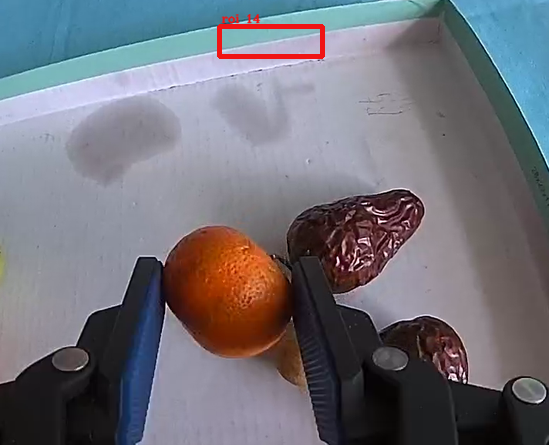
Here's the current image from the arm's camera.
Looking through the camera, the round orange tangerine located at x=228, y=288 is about 4.3in away.
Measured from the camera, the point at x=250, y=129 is 8.6in away.
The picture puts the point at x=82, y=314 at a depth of 7.2in.
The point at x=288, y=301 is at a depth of 4.6in.
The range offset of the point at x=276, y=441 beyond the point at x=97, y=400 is 3.2in.
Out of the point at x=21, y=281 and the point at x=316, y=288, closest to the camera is the point at x=316, y=288.
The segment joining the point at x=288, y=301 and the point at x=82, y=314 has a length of 4.2in.
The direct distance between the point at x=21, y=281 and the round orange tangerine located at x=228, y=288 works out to 5.2in.
